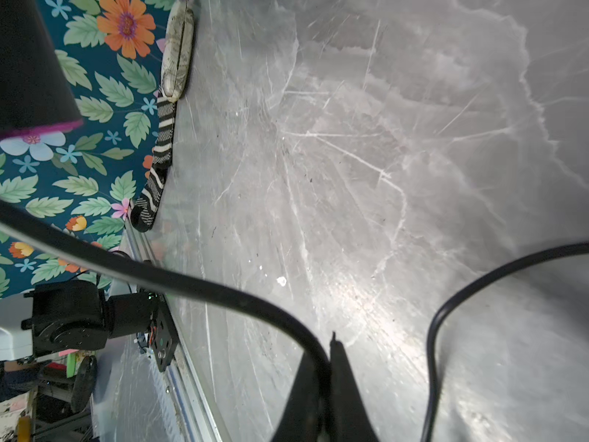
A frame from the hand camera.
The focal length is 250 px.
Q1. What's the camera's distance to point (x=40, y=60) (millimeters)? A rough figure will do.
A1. 145 millimeters.

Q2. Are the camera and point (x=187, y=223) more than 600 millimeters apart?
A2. No.

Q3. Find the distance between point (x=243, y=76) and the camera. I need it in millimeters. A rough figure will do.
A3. 328 millimeters.

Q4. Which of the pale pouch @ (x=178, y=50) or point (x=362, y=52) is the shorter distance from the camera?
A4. Point (x=362, y=52).

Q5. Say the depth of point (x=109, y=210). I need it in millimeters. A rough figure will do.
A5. 660 millimeters.

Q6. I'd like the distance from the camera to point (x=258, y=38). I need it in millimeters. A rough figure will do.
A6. 309 millimeters.

